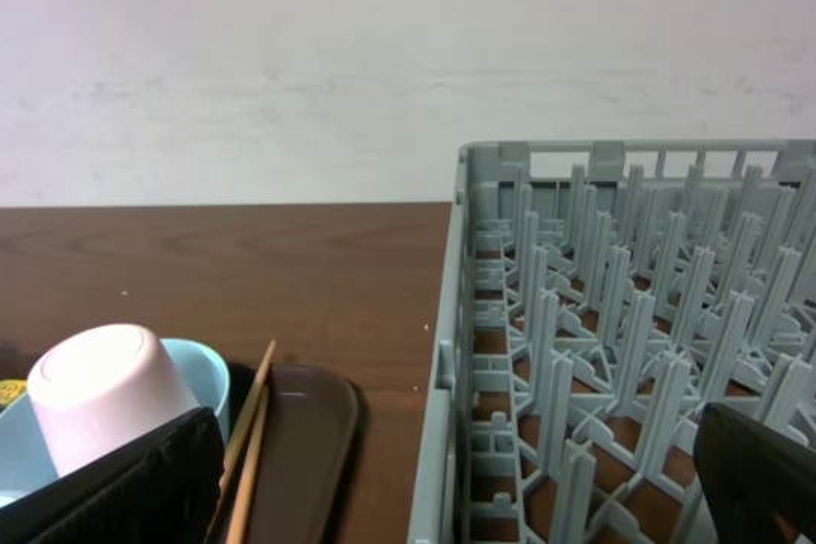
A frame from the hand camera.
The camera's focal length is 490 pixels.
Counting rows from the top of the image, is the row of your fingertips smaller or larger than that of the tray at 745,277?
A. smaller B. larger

B

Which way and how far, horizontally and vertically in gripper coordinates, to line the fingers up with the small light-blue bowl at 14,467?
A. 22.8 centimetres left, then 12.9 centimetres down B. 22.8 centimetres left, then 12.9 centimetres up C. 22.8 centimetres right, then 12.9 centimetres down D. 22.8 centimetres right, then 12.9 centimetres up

A

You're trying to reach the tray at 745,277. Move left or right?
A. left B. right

B

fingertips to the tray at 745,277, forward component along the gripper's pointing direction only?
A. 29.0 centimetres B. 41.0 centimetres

A

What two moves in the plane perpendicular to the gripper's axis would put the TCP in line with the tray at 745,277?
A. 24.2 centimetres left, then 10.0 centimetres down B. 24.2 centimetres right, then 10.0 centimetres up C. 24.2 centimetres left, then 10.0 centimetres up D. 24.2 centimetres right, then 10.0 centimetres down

D

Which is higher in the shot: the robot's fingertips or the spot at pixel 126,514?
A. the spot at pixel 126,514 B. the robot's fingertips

B

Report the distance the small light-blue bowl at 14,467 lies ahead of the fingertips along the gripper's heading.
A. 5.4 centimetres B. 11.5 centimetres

B

